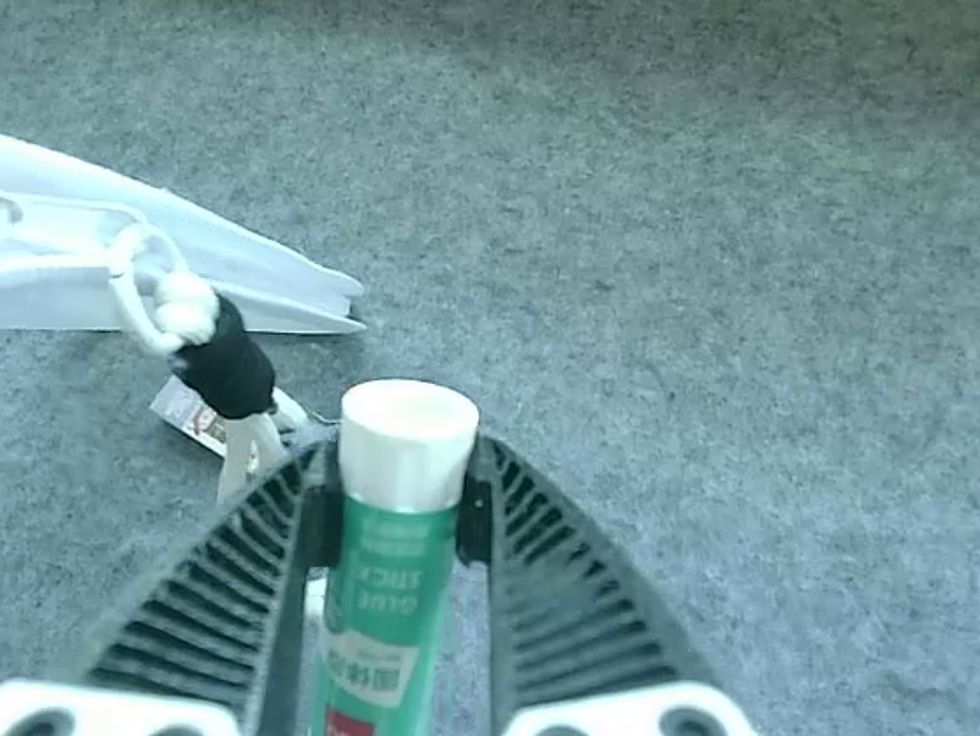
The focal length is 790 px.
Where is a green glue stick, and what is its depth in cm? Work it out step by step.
Position in the image: (407, 435)
Edge pixels: (342, 555), (450, 566)
Apparent size = √((450 - 342)² + (566 - 555)²) = 109 px
Actual size ≈ 1.7 cm
Distance from the camera = focal length · actual size / apparent size = 790 · 1.7 / 109 = 12.3 cm
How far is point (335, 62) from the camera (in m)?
0.39
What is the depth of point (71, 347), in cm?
33.9
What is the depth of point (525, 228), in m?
0.34
